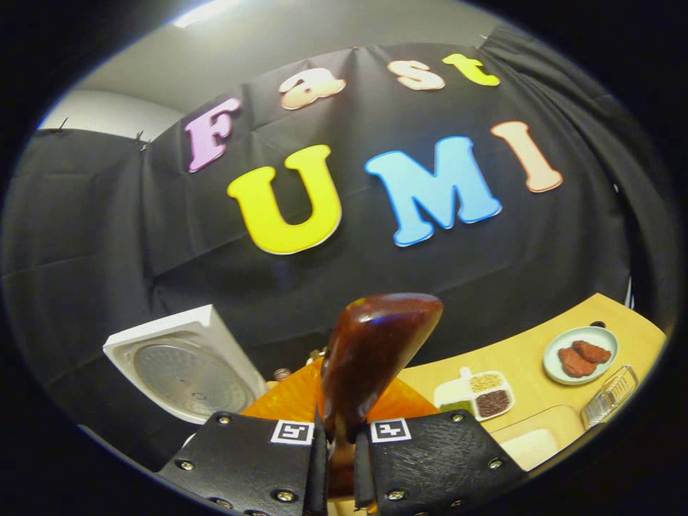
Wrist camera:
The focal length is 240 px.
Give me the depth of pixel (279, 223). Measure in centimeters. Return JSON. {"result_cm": 60.9}
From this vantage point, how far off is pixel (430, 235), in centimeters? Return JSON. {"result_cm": 57.3}
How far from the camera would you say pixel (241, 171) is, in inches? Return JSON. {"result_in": 24.4}
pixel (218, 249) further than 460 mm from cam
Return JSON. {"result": true}
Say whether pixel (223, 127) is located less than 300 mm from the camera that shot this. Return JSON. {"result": false}
